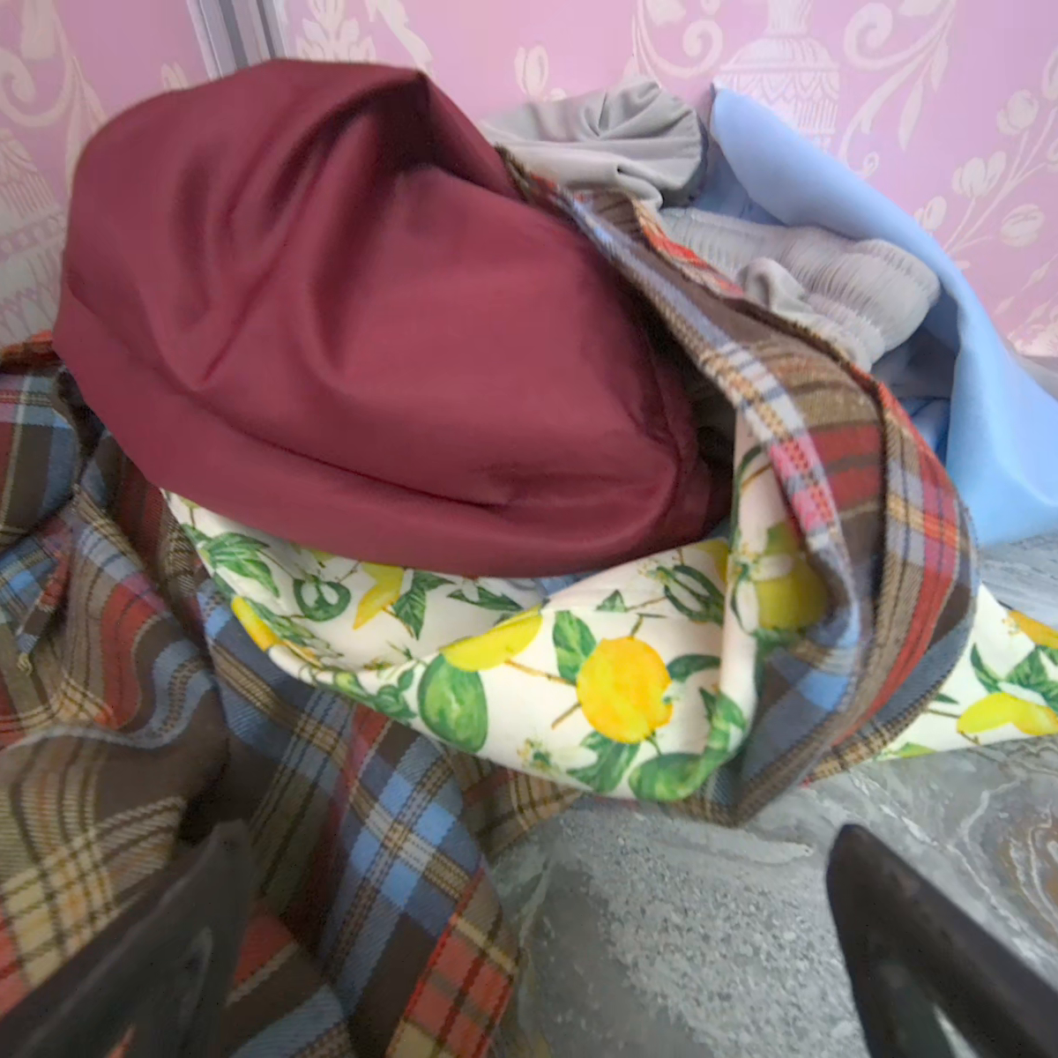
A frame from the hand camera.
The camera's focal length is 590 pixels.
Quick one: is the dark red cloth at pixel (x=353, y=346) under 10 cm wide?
no

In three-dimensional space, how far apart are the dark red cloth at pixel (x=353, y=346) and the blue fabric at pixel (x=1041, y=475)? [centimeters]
24.1 cm

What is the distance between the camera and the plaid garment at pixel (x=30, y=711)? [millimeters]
197 mm

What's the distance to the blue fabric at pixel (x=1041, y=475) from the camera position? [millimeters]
216 mm

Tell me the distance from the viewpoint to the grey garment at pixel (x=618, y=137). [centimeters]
33.6 cm

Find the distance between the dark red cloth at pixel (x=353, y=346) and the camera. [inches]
6.1 in

